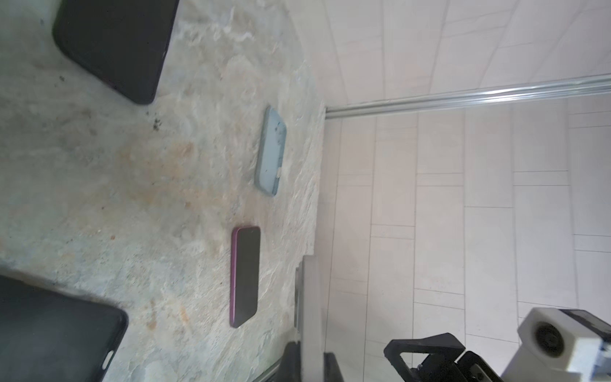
Given point (428, 306) and point (194, 312), return the one closer to the camera.
point (194, 312)
Point (245, 336) vs point (198, 321): how much deeper into the scene is the first?
9.8 cm
Which of point (337, 85) and point (230, 23) is at the greater distance from the camera?
point (337, 85)
Tell me how far into the scene point (417, 318) sits, measured from the camera.
68.6 cm
Judging from the image, how far is point (245, 336) from point (194, 312)?
14.2 cm
